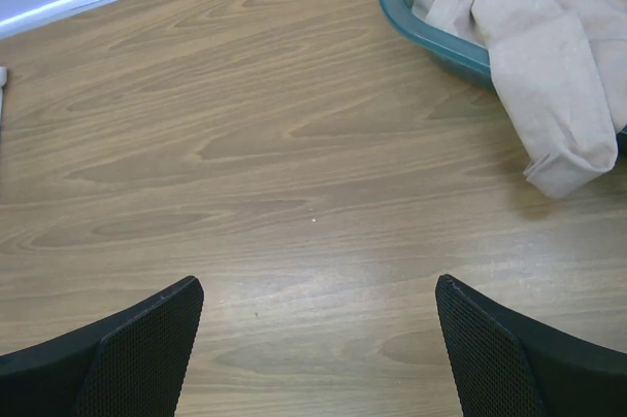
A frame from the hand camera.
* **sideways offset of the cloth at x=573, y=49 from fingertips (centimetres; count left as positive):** -15.4
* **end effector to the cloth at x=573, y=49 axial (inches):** 6.3
